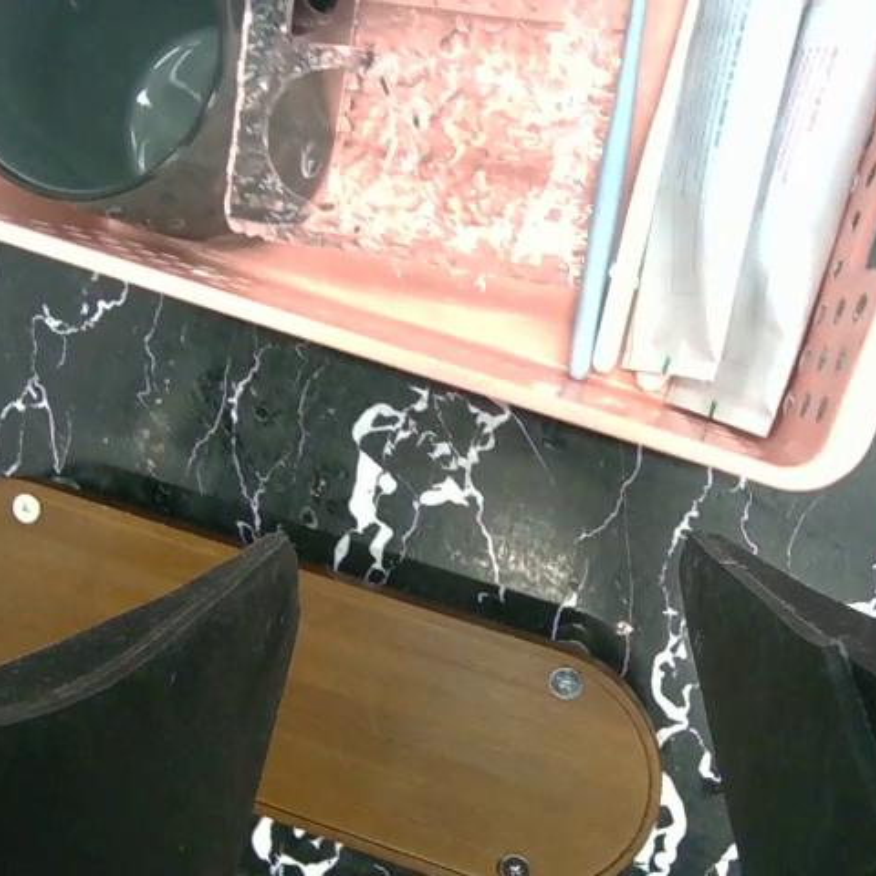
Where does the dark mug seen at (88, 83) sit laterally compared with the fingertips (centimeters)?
Roughly 13.4 centimeters left for the dark mug seen at (88, 83).

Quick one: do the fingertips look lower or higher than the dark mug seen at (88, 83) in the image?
The fingertips are lower in the image.

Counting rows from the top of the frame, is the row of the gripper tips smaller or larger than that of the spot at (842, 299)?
The row number is larger for the gripper tips.

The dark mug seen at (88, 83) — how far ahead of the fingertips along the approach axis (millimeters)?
Roughly 192 millimeters.

